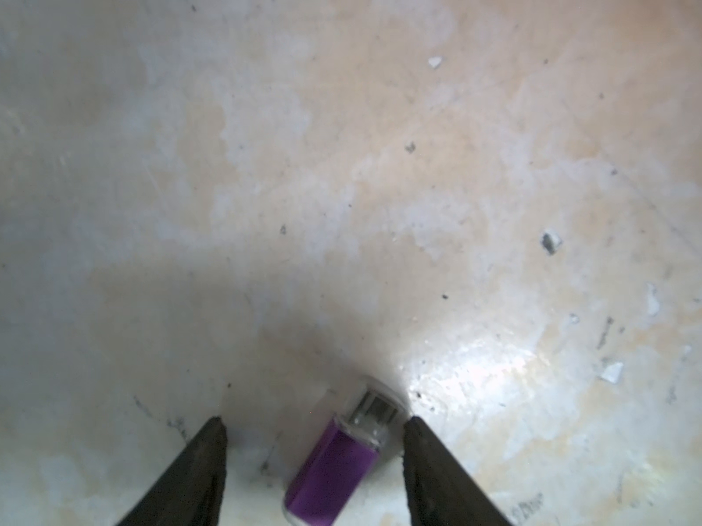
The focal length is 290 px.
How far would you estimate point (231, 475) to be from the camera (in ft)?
0.299

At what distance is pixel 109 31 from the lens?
0.076 metres

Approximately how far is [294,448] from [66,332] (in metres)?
0.078

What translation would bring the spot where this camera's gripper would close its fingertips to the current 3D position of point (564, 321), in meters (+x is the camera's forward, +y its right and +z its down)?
(0.002, 0.074, -0.034)

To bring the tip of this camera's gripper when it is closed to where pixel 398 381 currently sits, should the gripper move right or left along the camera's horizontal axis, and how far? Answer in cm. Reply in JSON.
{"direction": "right", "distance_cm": 2.3}

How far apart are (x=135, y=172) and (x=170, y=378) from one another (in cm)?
5.9

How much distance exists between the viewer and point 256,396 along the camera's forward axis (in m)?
0.089

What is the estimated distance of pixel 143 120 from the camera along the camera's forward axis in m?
0.079

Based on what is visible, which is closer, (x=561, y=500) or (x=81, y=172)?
(x=81, y=172)

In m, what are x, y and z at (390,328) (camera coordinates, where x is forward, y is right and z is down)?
(0.092, 0.012, 0.019)

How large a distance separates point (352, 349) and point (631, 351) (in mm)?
87

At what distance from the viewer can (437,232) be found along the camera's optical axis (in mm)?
90

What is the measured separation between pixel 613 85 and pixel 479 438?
105mm

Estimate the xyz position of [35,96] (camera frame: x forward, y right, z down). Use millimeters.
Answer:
(75, -89, -44)

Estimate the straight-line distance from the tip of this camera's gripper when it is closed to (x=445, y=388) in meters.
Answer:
0.040

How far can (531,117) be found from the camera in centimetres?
8.9

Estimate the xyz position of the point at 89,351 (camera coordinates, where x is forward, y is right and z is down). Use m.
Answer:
(0.083, -0.080, 0.025)

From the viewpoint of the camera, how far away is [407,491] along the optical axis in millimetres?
90

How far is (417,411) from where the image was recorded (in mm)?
95

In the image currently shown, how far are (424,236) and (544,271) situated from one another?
3.8 centimetres

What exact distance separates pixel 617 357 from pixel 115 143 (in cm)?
16.3

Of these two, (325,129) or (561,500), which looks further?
(561,500)

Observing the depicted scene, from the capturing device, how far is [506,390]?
0.320ft

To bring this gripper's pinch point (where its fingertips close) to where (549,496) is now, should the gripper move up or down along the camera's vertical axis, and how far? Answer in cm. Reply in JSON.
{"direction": "down", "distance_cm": 2.2}
